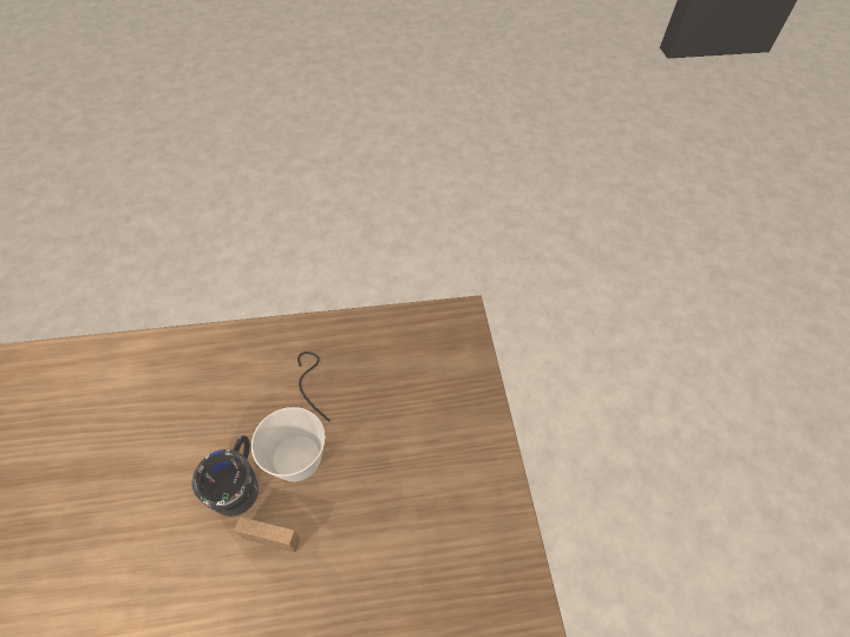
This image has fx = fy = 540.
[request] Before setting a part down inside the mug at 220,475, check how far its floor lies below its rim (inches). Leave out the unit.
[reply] 2.9
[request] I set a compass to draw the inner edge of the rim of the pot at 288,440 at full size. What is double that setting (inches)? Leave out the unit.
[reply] 4.3
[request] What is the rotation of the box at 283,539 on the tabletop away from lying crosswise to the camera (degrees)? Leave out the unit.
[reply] 13
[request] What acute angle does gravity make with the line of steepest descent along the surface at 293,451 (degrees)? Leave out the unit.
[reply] 90
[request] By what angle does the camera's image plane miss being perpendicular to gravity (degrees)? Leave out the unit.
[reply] 35
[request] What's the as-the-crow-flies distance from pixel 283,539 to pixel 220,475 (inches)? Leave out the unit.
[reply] 6.7
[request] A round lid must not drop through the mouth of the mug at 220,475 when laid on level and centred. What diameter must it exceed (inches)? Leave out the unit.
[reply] 3.0
